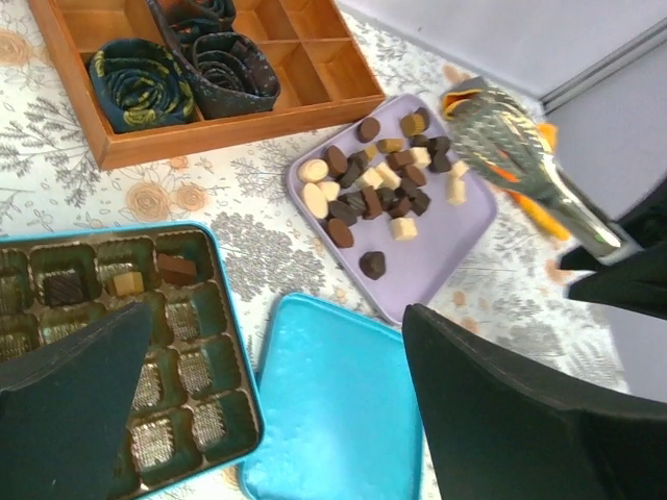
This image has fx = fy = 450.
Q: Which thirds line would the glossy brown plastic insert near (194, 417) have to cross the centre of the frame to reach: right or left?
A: right
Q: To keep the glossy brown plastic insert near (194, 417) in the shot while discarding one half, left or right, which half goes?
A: right
